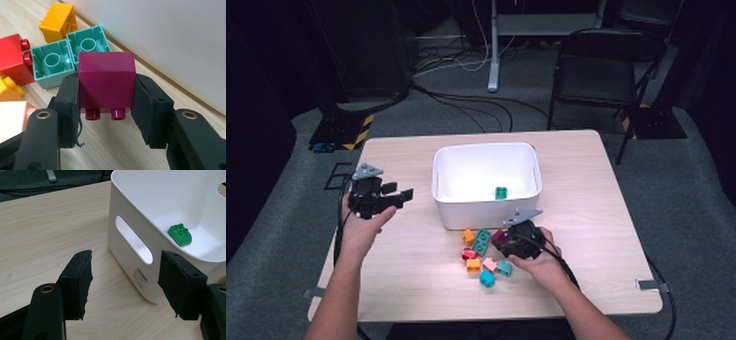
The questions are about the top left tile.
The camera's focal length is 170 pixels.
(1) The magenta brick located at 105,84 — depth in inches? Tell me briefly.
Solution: 3 inches.
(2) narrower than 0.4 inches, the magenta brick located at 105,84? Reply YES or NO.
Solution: NO
